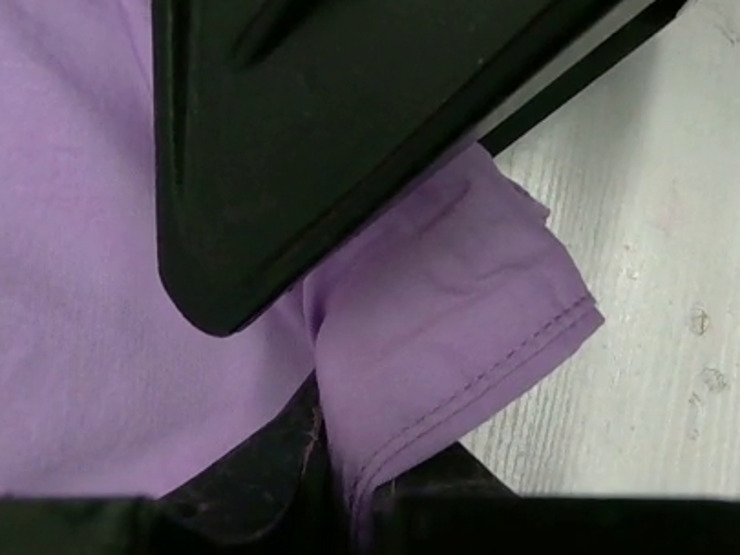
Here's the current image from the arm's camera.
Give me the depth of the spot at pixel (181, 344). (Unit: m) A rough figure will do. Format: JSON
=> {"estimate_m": 0.17}
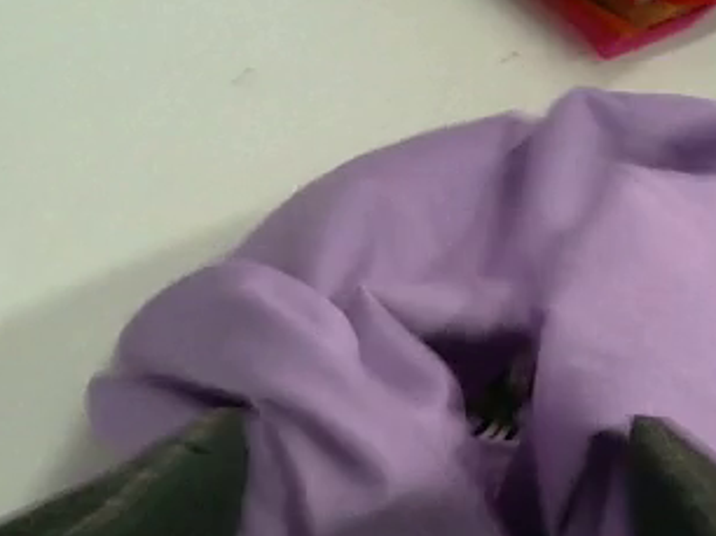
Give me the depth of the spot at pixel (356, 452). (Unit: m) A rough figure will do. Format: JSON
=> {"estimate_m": 0.18}
